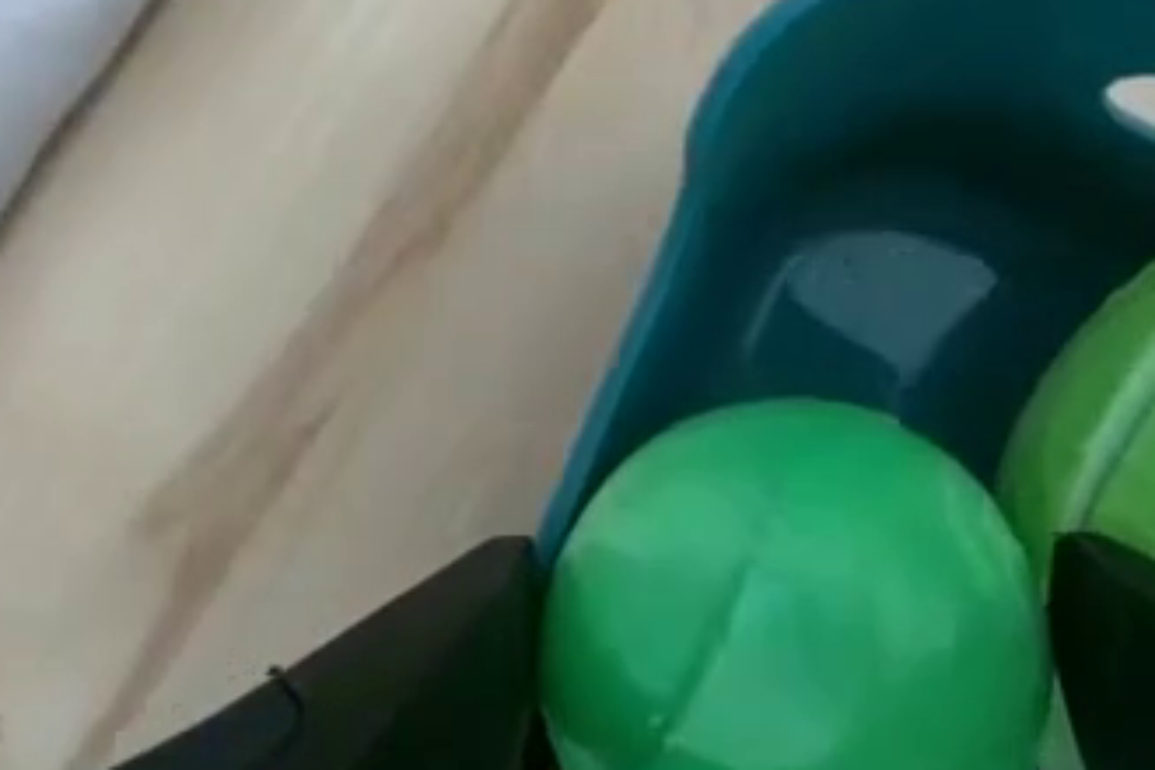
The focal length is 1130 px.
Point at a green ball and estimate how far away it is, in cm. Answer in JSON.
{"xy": [796, 659], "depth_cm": 8.1}
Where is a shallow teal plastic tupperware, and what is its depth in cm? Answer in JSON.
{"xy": [929, 201], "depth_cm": 13.5}
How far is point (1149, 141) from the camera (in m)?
0.12
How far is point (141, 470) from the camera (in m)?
0.14
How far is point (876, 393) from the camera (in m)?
0.14
